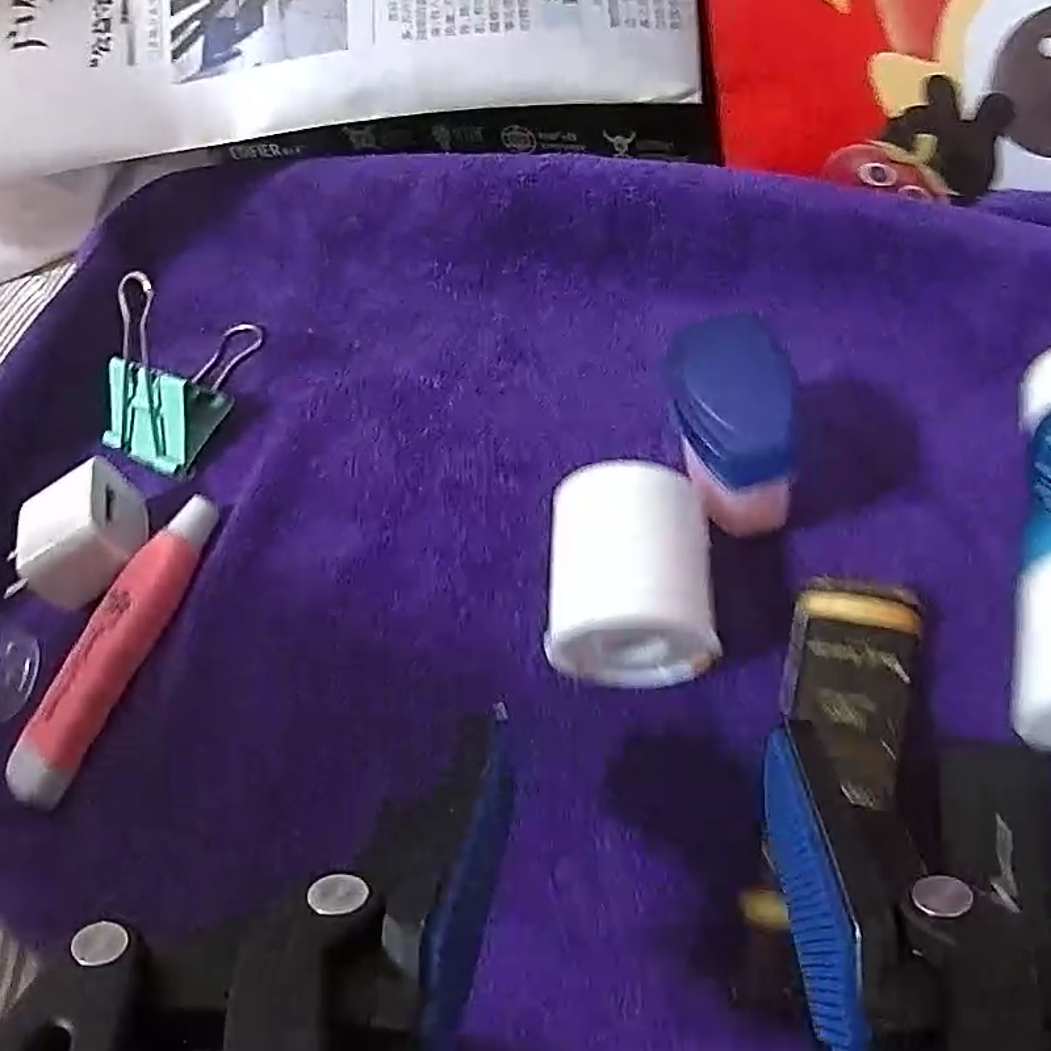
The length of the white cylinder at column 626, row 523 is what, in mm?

Lengthwise, the white cylinder at column 626, row 523 comes in at around 41 millimeters.

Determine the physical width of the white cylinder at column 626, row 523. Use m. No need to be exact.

In reality, the white cylinder at column 626, row 523 is 0.03 meters wide.

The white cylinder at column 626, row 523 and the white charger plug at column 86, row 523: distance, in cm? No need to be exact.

The white cylinder at column 626, row 523 and the white charger plug at column 86, row 523 are 13 centimeters apart.

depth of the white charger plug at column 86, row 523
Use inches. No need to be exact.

The estimated depth of the white charger plug at column 86, row 523 from the camera is 6 inches.

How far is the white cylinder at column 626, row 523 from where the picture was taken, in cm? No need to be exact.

Along the camera's viewing axis, the white cylinder at column 626, row 523 is 14 centimeters out.

